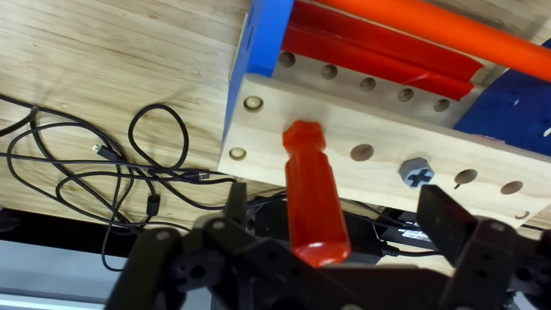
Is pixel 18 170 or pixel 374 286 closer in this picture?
pixel 374 286

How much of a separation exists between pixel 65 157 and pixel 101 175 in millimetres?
40

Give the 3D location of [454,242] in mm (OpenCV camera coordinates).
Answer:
(74, 35, 131)

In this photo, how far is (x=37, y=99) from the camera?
0.299m

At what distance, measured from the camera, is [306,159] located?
161 millimetres

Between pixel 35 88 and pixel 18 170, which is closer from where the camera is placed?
pixel 35 88

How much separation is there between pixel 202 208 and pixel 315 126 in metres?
0.271

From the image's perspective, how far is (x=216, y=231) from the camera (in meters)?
0.111

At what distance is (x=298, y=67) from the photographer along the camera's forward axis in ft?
0.919

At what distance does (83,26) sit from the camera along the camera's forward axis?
0.257 metres

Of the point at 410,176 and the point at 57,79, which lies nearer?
the point at 410,176

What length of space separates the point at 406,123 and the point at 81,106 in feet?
0.959

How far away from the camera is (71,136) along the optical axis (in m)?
0.330

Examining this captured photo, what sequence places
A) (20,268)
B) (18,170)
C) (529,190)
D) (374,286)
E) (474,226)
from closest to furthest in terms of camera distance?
(374,286) → (474,226) → (529,190) → (18,170) → (20,268)

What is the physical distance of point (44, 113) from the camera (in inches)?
12.22

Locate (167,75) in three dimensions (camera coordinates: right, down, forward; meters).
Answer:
(-0.099, -0.075, 0.289)

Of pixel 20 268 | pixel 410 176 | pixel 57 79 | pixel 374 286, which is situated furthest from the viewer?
pixel 20 268

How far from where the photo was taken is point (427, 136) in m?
0.195

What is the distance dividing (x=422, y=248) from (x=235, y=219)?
44.7cm

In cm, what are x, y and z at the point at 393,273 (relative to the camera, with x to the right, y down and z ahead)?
(3.5, 3.5, 9.3)

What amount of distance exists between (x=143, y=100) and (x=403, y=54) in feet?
0.805

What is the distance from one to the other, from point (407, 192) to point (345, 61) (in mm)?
125

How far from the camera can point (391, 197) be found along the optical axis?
0.232 metres
